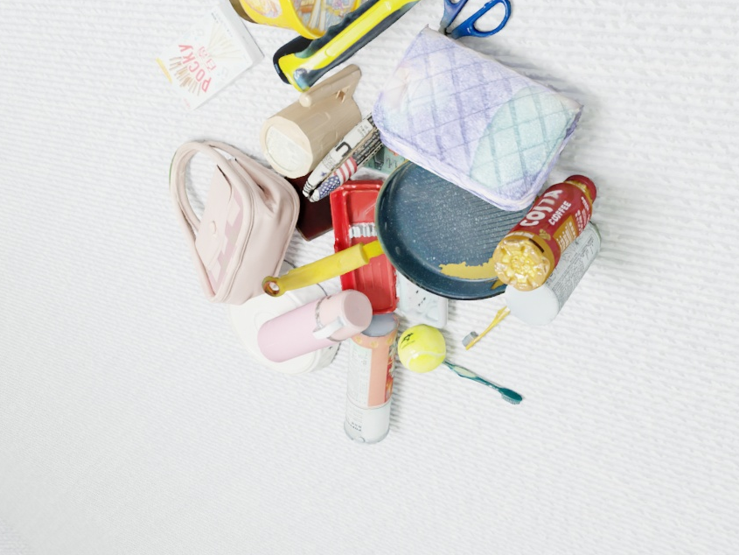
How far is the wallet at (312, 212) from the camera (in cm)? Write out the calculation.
Opposite edges: (305, 175), (317, 237)
True size parallel to the image plane ~ 8.5 cm
Size in the image = sqrt((317 - 305)**2 + (237 - 175)**2) = 63 px
Focal length ~ 800 px
Distance from the camera = focal length * true size / size in the image = 800 * 8.5 / 63 = 107.9 cm
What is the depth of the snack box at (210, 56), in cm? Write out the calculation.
Opposite edges: (171, 84), (246, 27)
True size parallel to the image plane ~ 12.4 cm
Size in the image = sqrt((246 - 171)**2 + (84 - 27)**2) = 94 px
Distance from the camera = focal length * true size / size in the image = 800 * 12.4 / 94 = 105.5 cm
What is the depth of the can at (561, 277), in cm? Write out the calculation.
Opposite edges: (508, 309), (600, 237)
True size parallel to the image plane ~ 12.5 cm
Size in the image = sqrt((600 - 508)**2 + (309 - 237)**2) = 117 px
Distance from the camera = focal length * true size / size in the image = 800 * 12.5 / 117 = 85.5 cm
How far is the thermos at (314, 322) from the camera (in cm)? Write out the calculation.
Opposite edges: (258, 346), (371, 304)
True size parallel to the image plane ~ 16.4 cm
Size in the image = sqrt((371 - 258)**2 + (346 - 304)**2) = 121 px
Distance from the camera = focal length * true size / size in the image = 800 * 16.4 / 121 = 108.4 cm
